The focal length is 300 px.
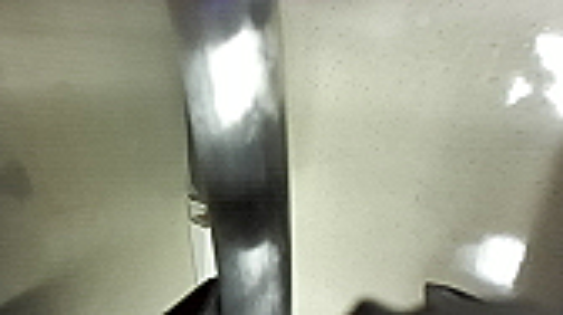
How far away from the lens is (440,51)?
559 millimetres

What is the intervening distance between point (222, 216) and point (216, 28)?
0.305ft

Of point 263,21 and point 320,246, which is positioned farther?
point 320,246

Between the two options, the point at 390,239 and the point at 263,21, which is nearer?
the point at 263,21

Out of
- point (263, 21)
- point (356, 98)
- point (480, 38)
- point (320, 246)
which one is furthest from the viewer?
point (320, 246)

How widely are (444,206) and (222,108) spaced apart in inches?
23.80

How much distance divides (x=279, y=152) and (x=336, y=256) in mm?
653

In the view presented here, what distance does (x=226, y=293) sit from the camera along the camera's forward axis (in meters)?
0.167

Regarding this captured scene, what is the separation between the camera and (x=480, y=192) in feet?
1.912

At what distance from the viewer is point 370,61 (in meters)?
0.611

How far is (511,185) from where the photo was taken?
21.98 inches

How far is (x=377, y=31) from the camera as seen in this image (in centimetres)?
59.4

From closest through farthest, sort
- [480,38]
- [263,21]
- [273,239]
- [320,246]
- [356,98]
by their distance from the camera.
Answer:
1. [263,21]
2. [273,239]
3. [480,38]
4. [356,98]
5. [320,246]

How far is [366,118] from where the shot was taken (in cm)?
63.9

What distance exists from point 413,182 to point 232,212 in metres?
0.558

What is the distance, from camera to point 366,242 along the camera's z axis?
27.74 inches

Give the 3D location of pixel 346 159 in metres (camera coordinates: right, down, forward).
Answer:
(0.147, 0.004, 0.676)

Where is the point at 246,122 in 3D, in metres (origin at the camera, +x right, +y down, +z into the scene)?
(-0.017, -0.017, 0.145)

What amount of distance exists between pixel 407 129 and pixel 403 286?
36.0cm

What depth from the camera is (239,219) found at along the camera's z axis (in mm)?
161

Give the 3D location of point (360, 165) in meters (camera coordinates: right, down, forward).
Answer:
(0.175, 0.019, 0.667)

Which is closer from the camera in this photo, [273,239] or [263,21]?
[263,21]

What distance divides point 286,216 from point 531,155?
0.567m
